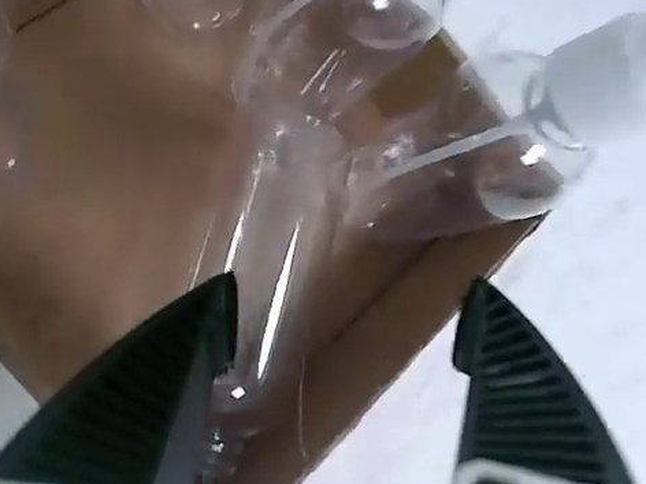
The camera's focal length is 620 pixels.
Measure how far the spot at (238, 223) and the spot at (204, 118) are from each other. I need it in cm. 4.2
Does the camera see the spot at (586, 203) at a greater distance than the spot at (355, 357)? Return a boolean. True
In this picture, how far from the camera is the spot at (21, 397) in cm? 18.6
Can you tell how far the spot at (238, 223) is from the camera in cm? 22.3
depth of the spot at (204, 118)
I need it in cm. 22.7
